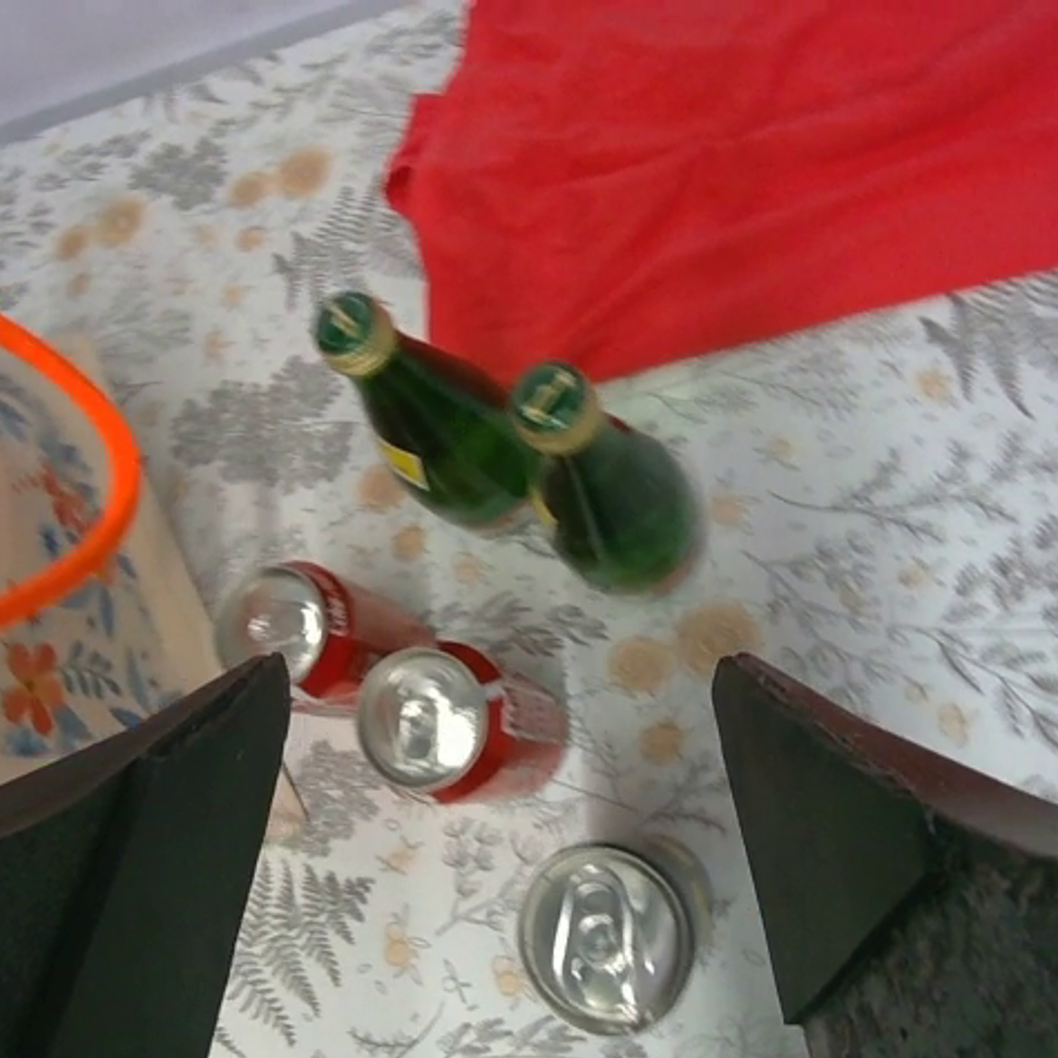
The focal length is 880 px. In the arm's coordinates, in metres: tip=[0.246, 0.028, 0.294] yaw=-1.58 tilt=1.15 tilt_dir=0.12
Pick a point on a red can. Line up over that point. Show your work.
Red can: pixel (456, 726)
Where the gripper would land: (687, 734)
Offset right in the picture ~ -0.075 m
Offset up in the picture ~ -0.001 m
Picture right, in the arm's axes = (cos(yaw), sin(yaw)) = (cos(-1.58), sin(-1.58)) = (-0.009, -1.000)
Picture up, in the arm's axes = (-sin(yaw), cos(yaw)) = (1.000, -0.009)
Move = offset right * picture right + offset up * picture up = -0.075 * (-0.009, -1.000) + (-0.001) * (1.000, -0.009) = (0.000, 0.075) m
New position = tip + move = (0.246, 0.028) + (0.000, 0.075) = (0.246, 0.103) m
Distance to move = sqrt(0.000**2 + 0.075**2) = 0.075 m
Lined up before the move (within 0.02 m)? 0.075 >= 0.02, so no
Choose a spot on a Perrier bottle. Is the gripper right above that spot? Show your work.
Perrier bottle: pixel (449, 447)
Where the gripper would land: (687, 734)
Offset right in the picture ~ -0.080 m
Offset up in the picture ~ 0.114 m
Picture right, in the arm's axes = (cos(yaw), sin(yaw)) = (cos(-1.58), sin(-1.58)) = (-0.009, -1.000)
Picture up, in the arm's axes = (-sin(yaw), cos(yaw)) = (1.000, -0.009)
Move = offset right * picture right + offset up * picture up = -0.080 * (-0.009, -1.000) + 0.114 * (1.000, -0.009) = (0.115, 0.079) m
New position = tip + move = (0.246, 0.028) + (0.115, 0.079) = (0.361, 0.107) m
Distance to move = sqrt(0.115**2 + 0.079**2) = 0.140 m
Lined up (within 0.02 m)? 0.140 >= 0.02, so no
